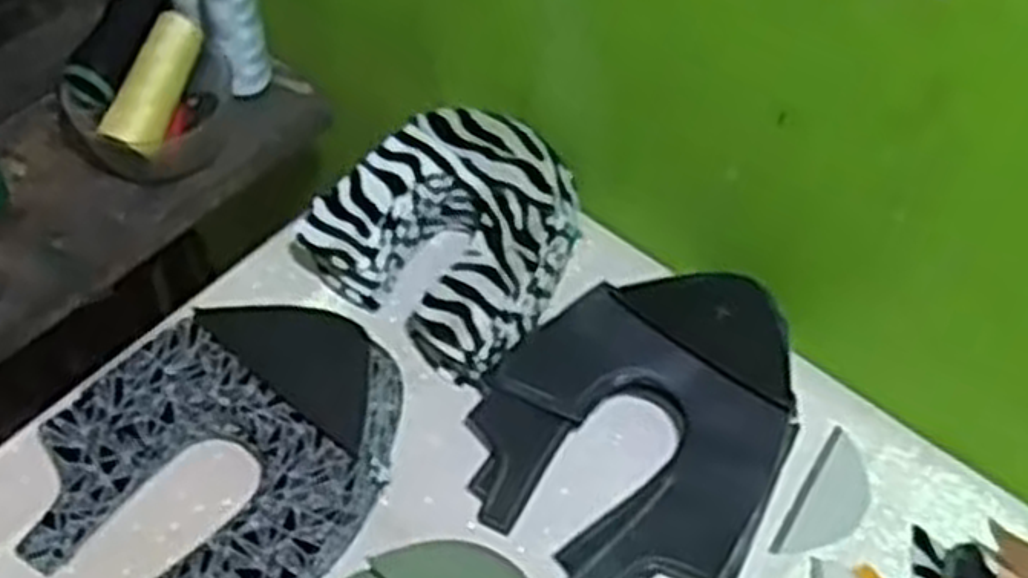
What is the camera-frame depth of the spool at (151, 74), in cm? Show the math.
Edge pixels: (193, 20), (124, 146)
Real size across the line of sight ≈ 10.7 cm
Apparent size = √((193 − 124)² + (146 − 20)²) = 144 px
Focal length ≈ 1160 px
Depth = focal length × real size / apparent size = 1160 × 10.7 / 144 = 86.2 cm
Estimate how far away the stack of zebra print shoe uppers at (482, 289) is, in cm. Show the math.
Edge pixels: (531, 128), (358, 308)
Real size across the line of sight ≈ 17.3 cm
Apparent size = √((531 − 358)² + (308 − 128)²) = 250 px
Depth = focal length × real size / apparent size = 1160 × 17.3 / 250 = 80.3 cm
